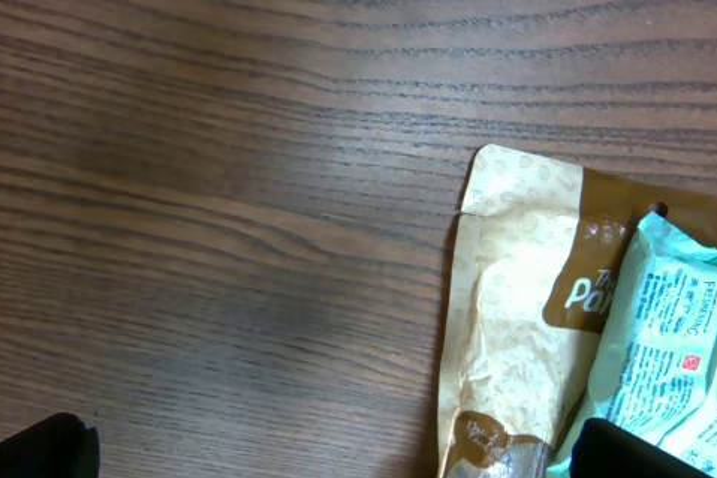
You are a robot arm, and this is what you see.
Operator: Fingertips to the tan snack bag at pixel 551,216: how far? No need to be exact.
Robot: roughly 0.14 m
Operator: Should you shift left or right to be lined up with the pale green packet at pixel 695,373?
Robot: right
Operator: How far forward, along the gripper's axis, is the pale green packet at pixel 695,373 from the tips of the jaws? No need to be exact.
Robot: roughly 0.07 m
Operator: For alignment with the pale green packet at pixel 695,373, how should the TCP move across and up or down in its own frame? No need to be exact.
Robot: right 0.14 m and down 0.04 m
